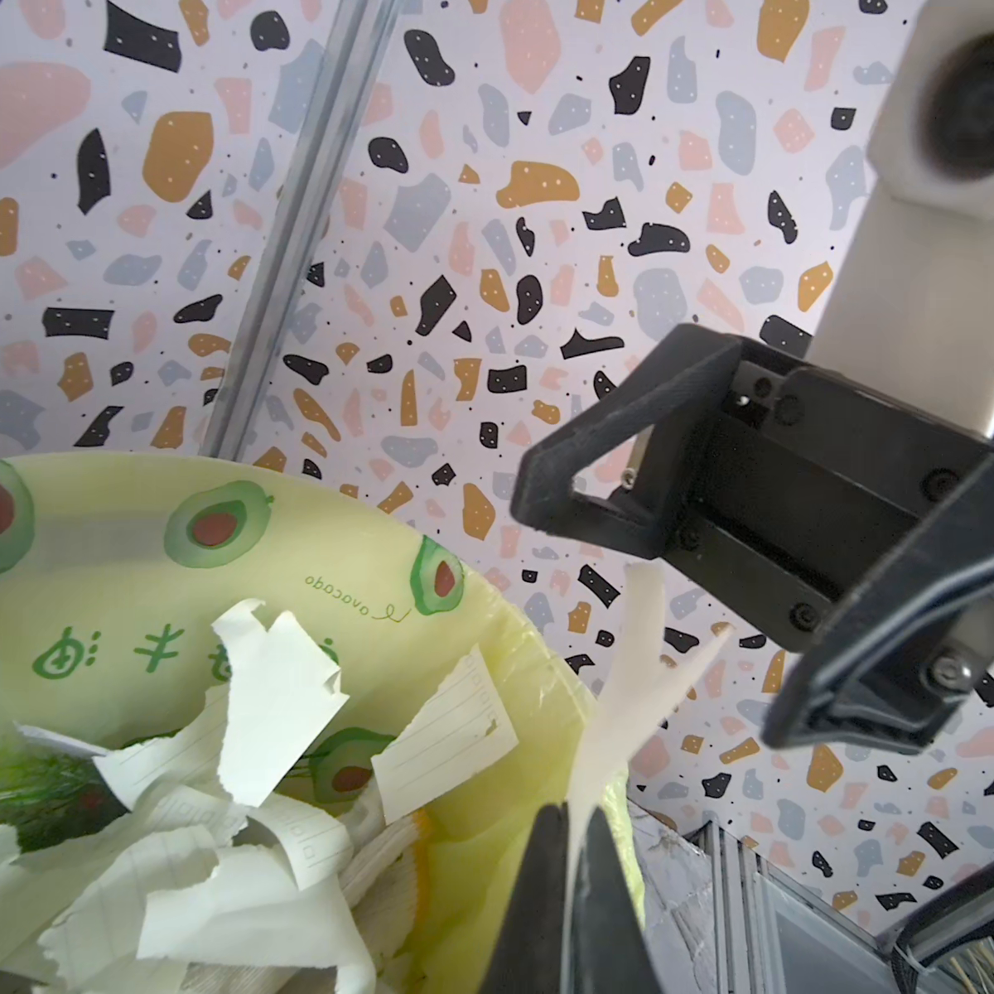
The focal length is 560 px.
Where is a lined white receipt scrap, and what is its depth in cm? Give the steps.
Position in the image: (455, 736)
Opposite edges: (374, 775), (498, 696)
Size in pixels = sqrt((498 - 374)**2 + (775 - 696)**2) = 147 px
True size ~ 6.7 cm
Depth = focal length * true size / size in pixels = 560 * 6.7 / 147 = 25.5 cm
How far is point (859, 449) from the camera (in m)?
0.129
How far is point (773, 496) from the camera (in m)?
0.150
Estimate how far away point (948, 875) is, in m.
0.661
